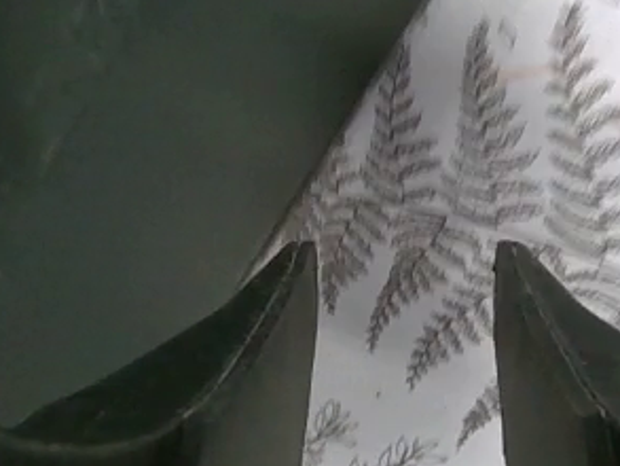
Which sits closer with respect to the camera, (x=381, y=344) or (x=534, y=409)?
(x=534, y=409)

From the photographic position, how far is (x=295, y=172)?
161mm

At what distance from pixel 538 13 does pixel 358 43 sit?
44 millimetres

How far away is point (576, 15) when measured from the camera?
6.63 inches

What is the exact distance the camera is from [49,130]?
16.8 cm

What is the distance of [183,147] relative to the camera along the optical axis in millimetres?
164

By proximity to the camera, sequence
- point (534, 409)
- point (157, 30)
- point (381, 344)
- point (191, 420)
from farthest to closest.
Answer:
point (381, 344) → point (157, 30) → point (534, 409) → point (191, 420)

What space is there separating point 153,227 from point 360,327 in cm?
5.4

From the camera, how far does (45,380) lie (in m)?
0.181

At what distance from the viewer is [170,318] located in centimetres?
17.3

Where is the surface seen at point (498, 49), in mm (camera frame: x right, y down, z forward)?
(40, -39, 173)

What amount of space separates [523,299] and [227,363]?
4.3cm

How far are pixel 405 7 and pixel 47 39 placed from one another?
0.226 feet

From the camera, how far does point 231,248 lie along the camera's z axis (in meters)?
0.167

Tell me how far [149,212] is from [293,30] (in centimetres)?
4.6

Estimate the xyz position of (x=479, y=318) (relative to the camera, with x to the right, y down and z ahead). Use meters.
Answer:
(0.038, 0.019, 0.188)

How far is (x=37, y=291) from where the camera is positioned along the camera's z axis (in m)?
0.177

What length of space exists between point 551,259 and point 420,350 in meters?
0.037

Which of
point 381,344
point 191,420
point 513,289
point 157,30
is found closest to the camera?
point 191,420

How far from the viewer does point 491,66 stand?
17.4cm

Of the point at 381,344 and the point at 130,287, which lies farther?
the point at 381,344

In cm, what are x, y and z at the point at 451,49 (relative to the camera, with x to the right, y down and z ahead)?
(3.1, -3.9, 17.5)

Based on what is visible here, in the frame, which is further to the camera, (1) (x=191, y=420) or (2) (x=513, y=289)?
(2) (x=513, y=289)
